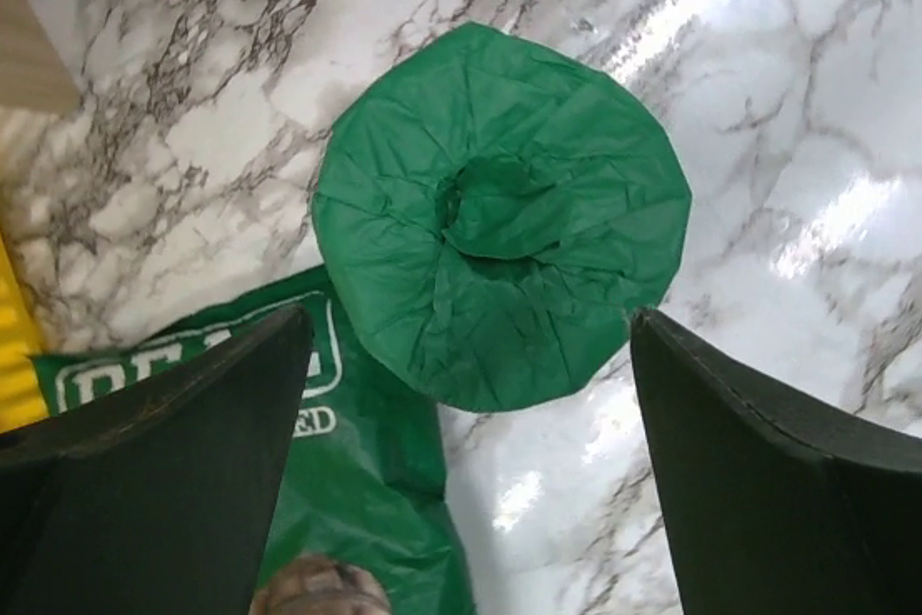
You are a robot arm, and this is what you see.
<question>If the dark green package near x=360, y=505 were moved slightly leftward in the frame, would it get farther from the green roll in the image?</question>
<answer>yes</answer>
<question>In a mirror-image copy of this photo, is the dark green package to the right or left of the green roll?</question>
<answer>right</answer>
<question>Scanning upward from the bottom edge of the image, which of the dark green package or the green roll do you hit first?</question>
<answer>the dark green package</answer>
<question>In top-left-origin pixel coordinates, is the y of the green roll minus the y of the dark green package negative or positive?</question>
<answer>negative</answer>
